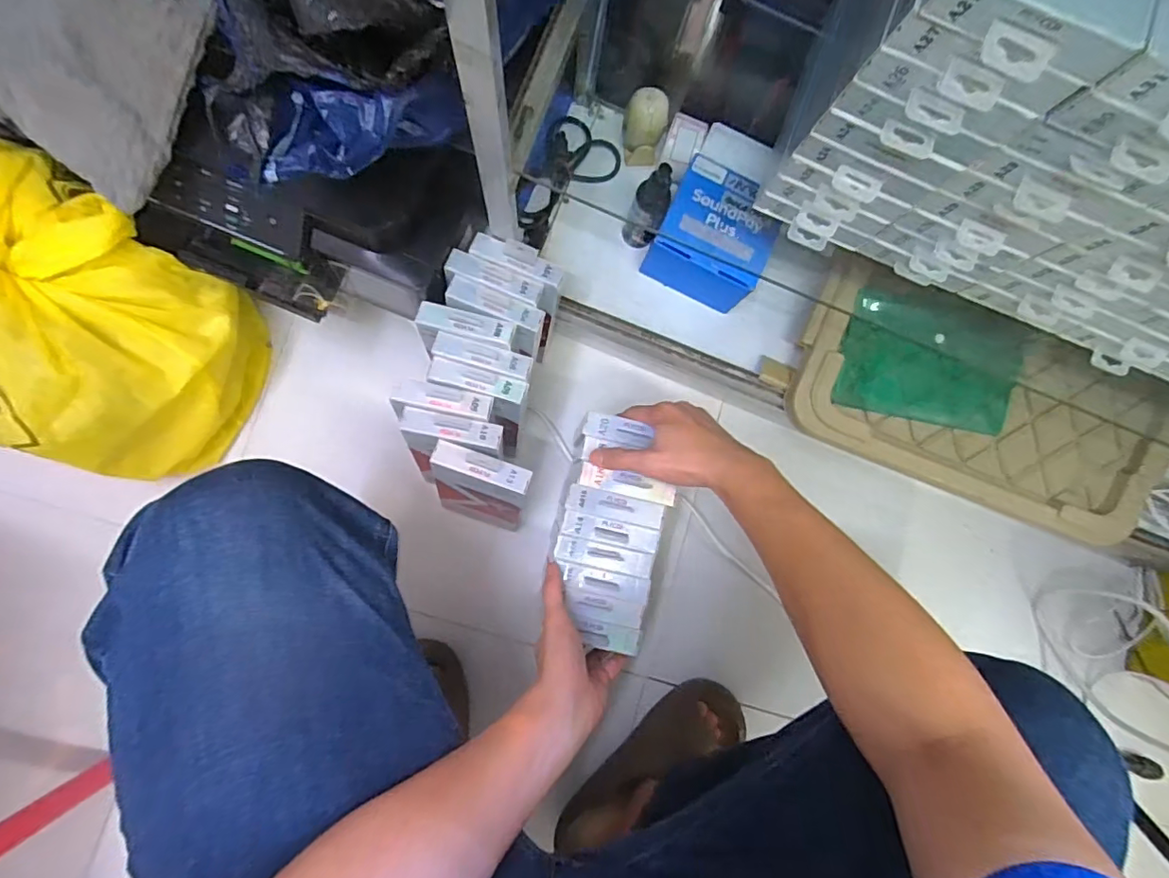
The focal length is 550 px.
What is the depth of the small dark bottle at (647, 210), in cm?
65.2
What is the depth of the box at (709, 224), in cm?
67.5
